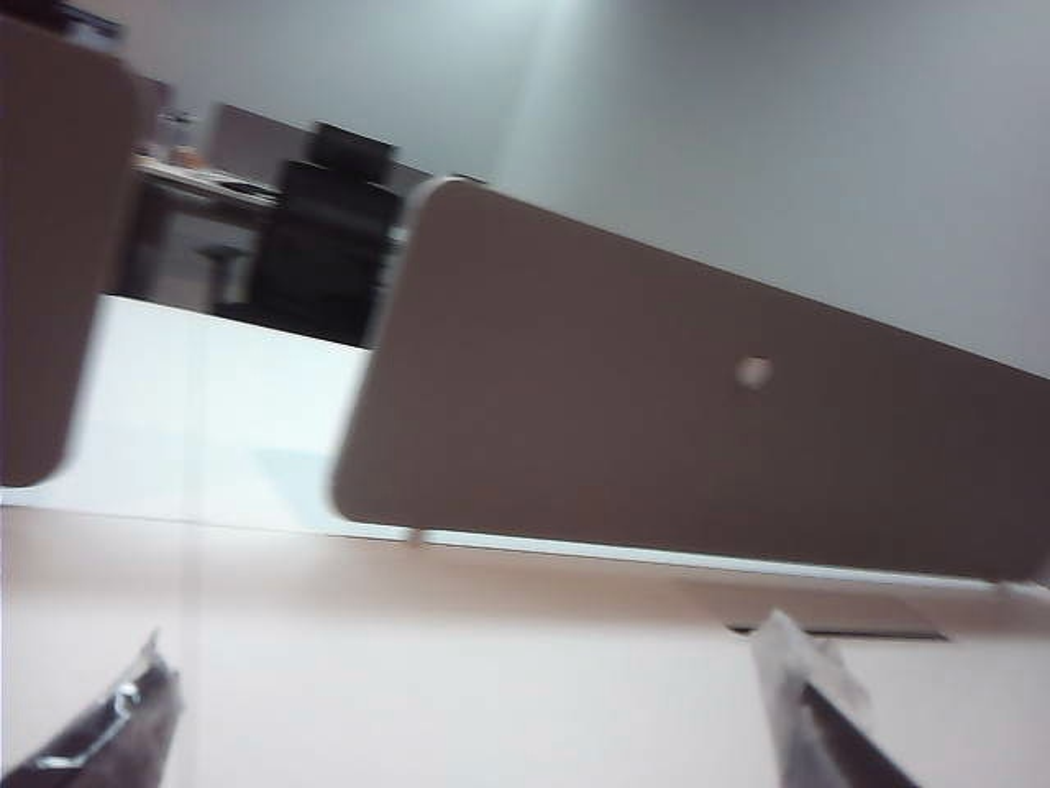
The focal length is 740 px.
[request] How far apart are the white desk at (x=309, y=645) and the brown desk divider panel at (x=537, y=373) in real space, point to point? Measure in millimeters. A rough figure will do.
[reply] 310
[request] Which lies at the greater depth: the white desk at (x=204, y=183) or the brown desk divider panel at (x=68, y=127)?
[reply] white desk
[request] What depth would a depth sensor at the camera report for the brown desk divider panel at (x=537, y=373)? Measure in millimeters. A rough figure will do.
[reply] 708
